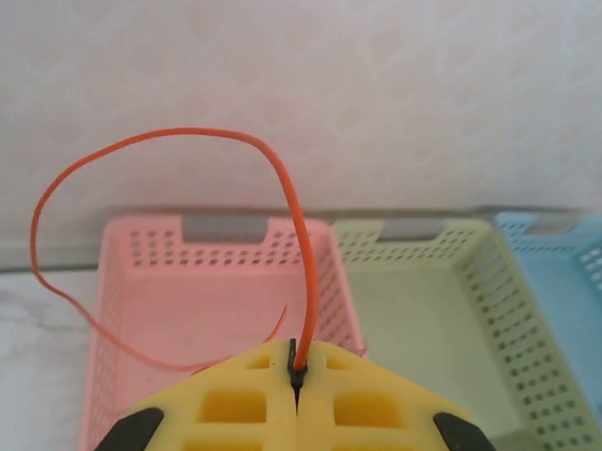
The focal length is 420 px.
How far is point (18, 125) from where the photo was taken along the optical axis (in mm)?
299

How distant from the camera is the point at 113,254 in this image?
0.357 m

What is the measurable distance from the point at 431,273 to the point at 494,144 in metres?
0.175

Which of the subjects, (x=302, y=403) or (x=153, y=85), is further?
(x=153, y=85)

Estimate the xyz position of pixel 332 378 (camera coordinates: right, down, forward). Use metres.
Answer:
(0.006, 0.027, 0.074)

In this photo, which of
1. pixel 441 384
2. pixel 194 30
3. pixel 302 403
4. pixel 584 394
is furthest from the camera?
pixel 441 384

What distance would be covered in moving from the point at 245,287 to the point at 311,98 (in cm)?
21.0

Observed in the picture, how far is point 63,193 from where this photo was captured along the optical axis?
36.5cm

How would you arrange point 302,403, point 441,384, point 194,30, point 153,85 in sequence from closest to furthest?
point 302,403 → point 194,30 → point 153,85 → point 441,384

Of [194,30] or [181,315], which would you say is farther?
[181,315]

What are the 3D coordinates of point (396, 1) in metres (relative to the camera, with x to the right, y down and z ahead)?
(0.062, -0.145, 0.274)

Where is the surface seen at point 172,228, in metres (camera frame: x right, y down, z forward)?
(-0.117, 0.003, 0.377)

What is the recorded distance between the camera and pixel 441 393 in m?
0.434

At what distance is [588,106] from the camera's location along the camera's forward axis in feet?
1.337

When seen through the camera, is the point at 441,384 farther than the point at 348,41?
Yes

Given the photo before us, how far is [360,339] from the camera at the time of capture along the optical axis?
1.162 ft

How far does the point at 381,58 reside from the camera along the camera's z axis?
310 millimetres

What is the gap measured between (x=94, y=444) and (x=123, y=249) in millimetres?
165

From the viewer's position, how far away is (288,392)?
70 millimetres

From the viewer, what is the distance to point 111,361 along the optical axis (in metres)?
0.338

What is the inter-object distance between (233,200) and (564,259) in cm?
49.0

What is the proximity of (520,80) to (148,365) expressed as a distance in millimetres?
410

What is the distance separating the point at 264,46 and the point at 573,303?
0.532 m
